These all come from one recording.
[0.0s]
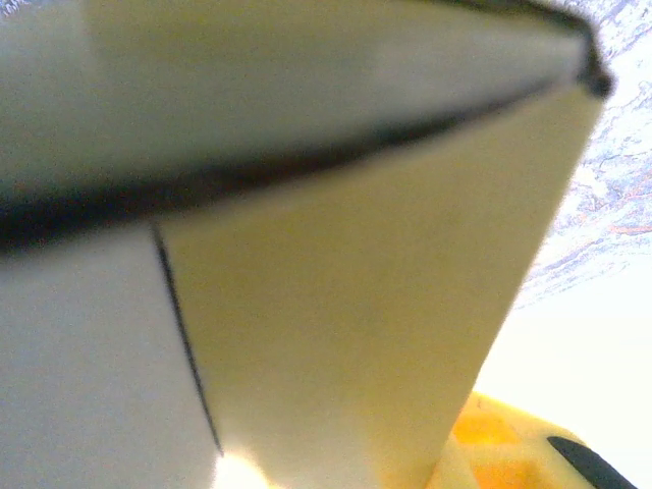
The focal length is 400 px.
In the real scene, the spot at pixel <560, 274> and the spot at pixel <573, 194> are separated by 1.7 inches, point to point.
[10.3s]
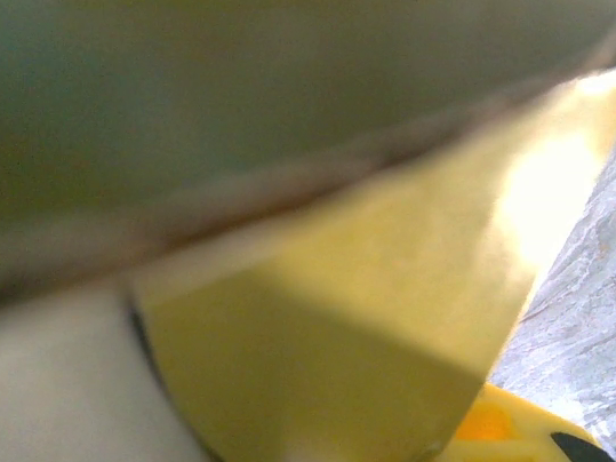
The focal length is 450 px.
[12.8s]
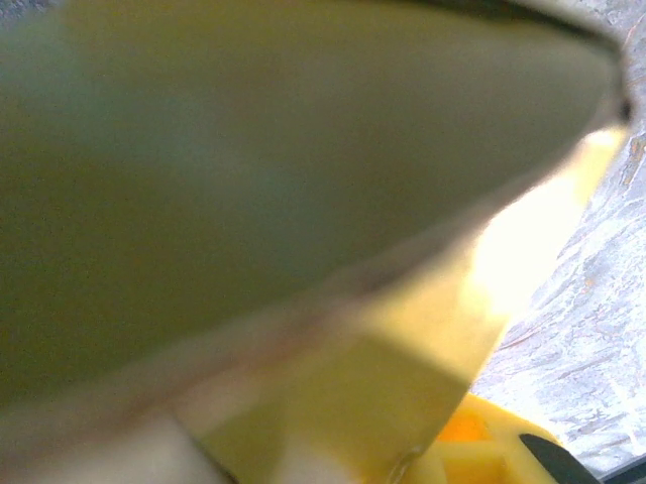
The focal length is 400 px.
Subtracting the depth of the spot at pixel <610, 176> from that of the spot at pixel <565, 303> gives 2.3 inches.
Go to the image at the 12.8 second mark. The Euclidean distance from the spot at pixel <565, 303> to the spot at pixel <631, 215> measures 2.6 inches.
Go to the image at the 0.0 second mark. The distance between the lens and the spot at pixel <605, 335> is 7.7 inches.
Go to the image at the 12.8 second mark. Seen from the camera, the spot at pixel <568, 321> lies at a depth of 9.4 inches.
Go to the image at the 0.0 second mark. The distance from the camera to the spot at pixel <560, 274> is 7.1 inches.
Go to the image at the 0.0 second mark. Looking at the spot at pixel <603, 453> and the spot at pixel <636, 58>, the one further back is the spot at pixel <603, 453>.
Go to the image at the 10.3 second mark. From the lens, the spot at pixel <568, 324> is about 10.3 inches away.
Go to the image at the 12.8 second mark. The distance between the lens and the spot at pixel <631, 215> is 7.2 inches.
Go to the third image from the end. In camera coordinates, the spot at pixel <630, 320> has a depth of 7.3 inches.
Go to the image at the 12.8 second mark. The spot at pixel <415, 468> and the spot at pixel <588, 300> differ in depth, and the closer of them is the spot at pixel <415, 468>.
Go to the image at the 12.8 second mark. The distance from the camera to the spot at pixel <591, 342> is 9.8 inches.
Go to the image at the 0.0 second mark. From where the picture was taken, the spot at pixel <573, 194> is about 6.2 inches away.
